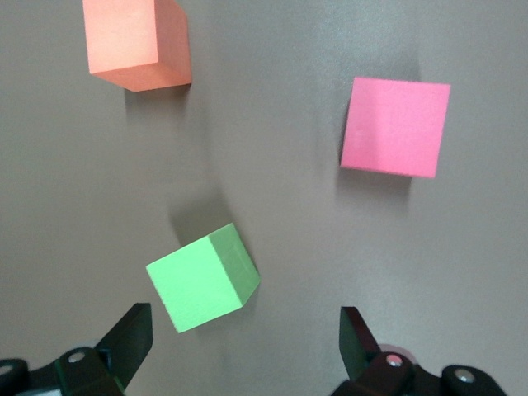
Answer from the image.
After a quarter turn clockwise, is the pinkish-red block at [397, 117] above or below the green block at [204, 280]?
below
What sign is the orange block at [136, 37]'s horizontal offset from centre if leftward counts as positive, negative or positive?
positive
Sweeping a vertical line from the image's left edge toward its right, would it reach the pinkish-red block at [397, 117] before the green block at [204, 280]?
no
